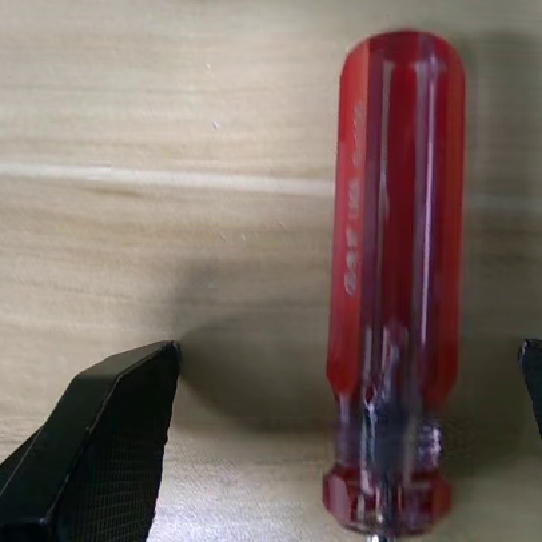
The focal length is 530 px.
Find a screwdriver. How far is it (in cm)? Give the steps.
Position in the image: (399, 156)
Edges: (330, 328), (456, 332)
Apparent size = sqrt((456 - 330)^2 + (332 - 328)^2) = 126 px
Physical size ≈ 2.2 cm
Depth = focal length * physical size / apparent size = 530 * 2.2 / 126 = 9.3 cm
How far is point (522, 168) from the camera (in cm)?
10.0
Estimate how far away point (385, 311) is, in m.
0.087
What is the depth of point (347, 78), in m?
0.093
